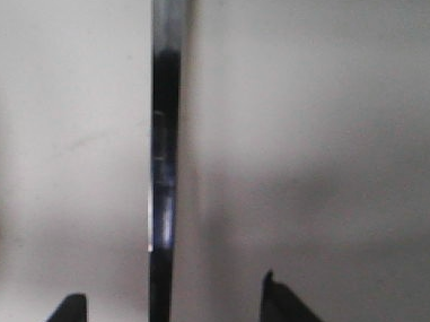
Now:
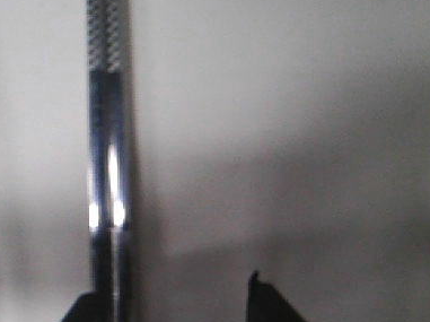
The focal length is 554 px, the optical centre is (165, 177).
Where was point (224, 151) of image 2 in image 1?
out of view
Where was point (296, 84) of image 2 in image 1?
out of view
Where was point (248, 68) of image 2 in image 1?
out of view
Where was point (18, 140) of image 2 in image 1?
[235, 100]
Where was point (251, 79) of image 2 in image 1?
out of view
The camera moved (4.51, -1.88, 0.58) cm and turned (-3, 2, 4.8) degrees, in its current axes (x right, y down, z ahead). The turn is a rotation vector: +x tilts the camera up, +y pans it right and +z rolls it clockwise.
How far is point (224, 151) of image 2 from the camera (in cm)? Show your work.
In image 1: out of view, so can't triangulate
Depth by eye ≈ 12.6 cm
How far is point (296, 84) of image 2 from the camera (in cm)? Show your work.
In image 1: out of view, so can't triangulate
Depth by eye ≈ 12.1 cm
